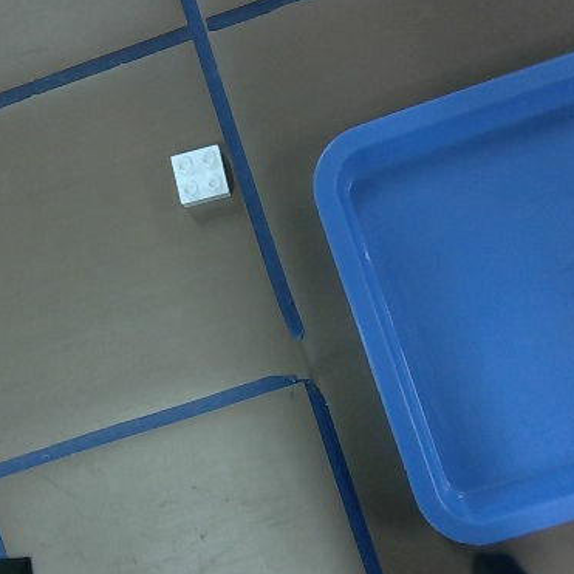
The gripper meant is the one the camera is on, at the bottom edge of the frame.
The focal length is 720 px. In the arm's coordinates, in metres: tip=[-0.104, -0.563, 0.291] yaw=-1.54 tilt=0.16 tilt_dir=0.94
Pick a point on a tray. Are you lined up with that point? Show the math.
Tray: at (508, 218)
Going straight down, the gripper lands at: (279, 392)
Gap right in the image ≈ 0.139 m
Gap up in the image ≈ 0.107 m
Image right, in the arm's axes = (cos(yaw), sin(yaw)) = (cos(-1.54), sin(-1.54)) = (0.031, -1.000)
Image up, in the arm's axes = (-sin(yaw), cos(yaw)) = (1.000, 0.031)
Move = gap right × image right + gap up × image up = 0.139 × (0.031, -1.000) + 0.107 × (1.000, 0.031) = (0.111, -0.136) m
New position = tip + move = (-0.104, -0.563) + (0.111, -0.136) = (0.007, -0.699) m
Distance to move = √(0.111² + (-0.136)²) = 0.176 m
Lined up (within 0.02 m)? 0.176 ≥ 0.02, so no
